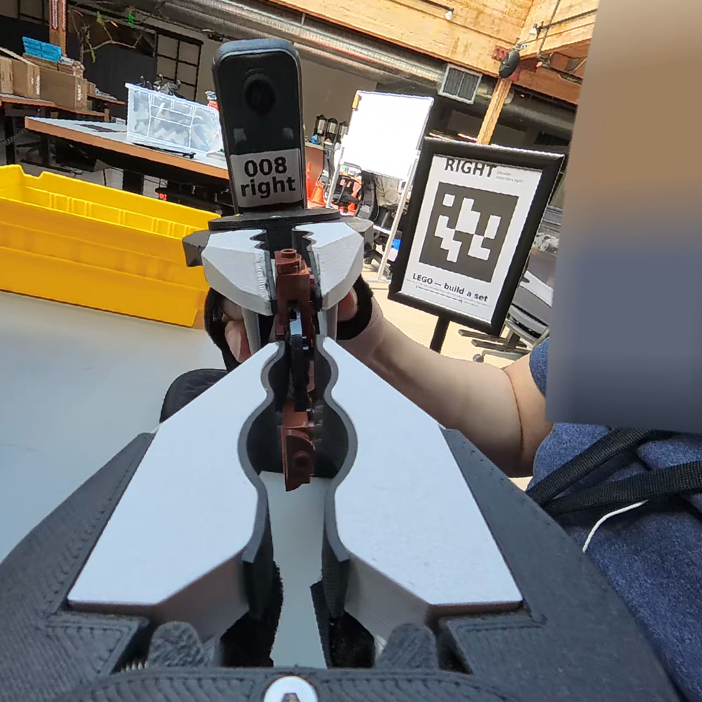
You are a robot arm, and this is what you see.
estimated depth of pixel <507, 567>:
2.7 in
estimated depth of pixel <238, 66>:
9.2 in
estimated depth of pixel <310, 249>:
6.5 in
